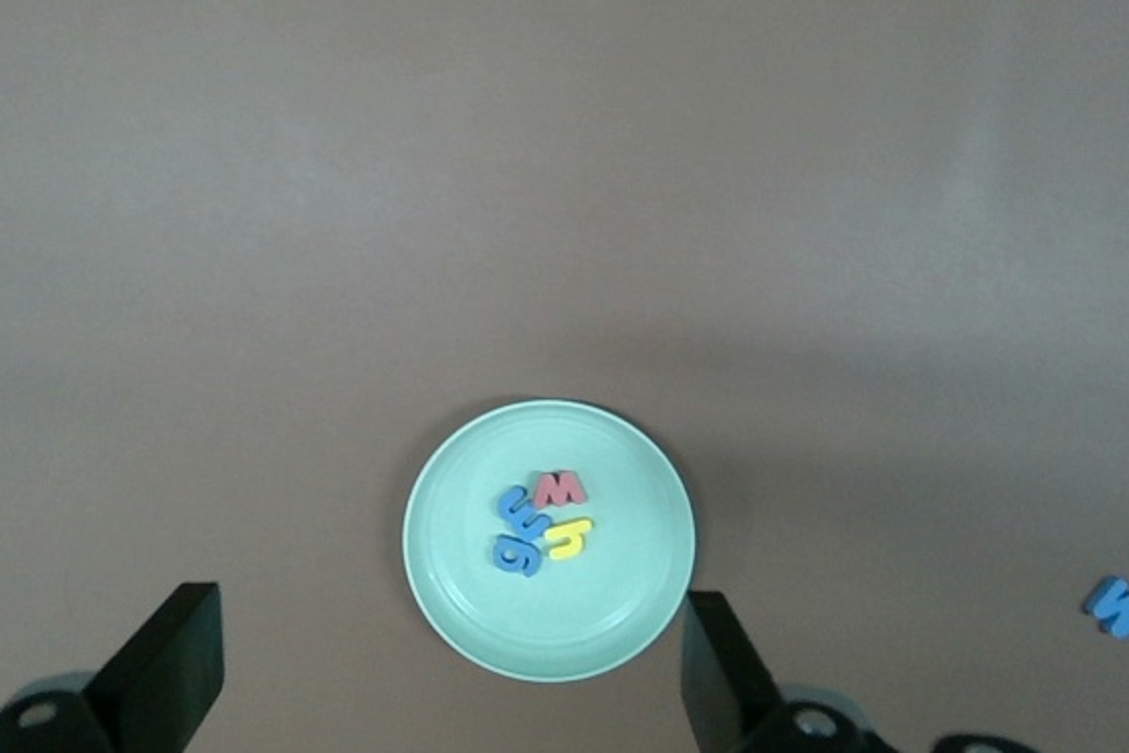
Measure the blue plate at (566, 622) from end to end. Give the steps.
True span ≈ 19.9 cm
Opposite edges: (404, 541), (693, 541)
Span in pixels = 693 - 404 = 289 px
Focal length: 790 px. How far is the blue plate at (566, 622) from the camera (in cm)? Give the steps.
Depth = focal length * true span / span in pixels = 790 * 19.9 / 289 = 54.4 cm
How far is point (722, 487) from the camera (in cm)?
55.6
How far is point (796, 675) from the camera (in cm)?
56.8
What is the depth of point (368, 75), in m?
0.536
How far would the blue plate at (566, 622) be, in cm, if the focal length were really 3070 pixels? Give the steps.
Depth = focal length * true span / span in pixels = 3070 * 19.9 / 289 = 211.4 cm
